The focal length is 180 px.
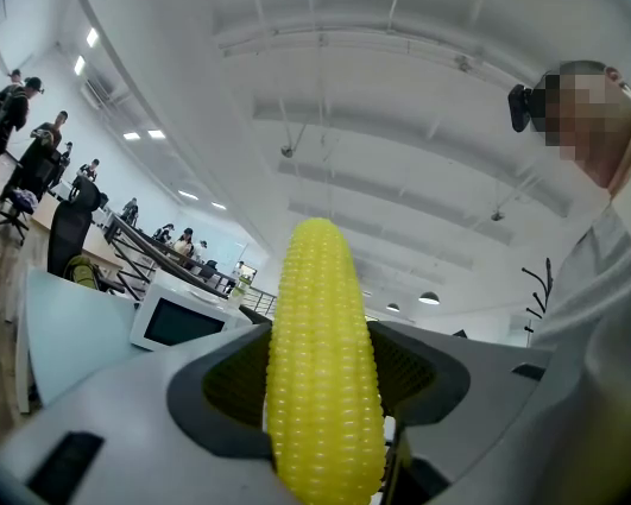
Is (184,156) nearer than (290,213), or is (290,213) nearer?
(184,156)

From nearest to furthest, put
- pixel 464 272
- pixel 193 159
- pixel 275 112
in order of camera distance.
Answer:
pixel 193 159 → pixel 275 112 → pixel 464 272

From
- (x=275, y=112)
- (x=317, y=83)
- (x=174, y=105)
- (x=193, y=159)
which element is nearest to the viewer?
(x=174, y=105)

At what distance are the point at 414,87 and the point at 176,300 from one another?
2.707 m

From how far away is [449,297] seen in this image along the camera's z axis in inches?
203.14

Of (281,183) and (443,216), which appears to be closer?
(443,216)

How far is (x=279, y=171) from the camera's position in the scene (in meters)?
3.806

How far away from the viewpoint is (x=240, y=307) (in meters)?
0.959

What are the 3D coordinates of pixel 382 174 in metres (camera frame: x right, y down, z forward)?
(1.223, -1.428, 2.993)

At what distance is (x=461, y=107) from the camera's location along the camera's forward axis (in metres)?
1.309

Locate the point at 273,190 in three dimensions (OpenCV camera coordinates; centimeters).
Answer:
(-104.3, -153.5, 425.7)

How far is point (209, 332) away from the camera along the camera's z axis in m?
0.629

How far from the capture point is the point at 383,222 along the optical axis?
168.33 inches

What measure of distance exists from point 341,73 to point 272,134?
165.6 cm

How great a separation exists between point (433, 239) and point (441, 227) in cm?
51.1

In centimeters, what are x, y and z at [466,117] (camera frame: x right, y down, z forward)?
(177.6, -155.2, 137.9)

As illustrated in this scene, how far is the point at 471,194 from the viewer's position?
240.1 cm

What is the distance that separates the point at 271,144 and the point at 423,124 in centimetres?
263.2

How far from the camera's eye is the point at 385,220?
4125mm

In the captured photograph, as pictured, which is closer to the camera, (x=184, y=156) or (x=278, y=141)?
(x=184, y=156)

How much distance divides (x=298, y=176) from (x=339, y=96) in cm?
188.2

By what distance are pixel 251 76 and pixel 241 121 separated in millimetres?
757

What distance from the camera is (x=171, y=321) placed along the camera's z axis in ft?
1.737
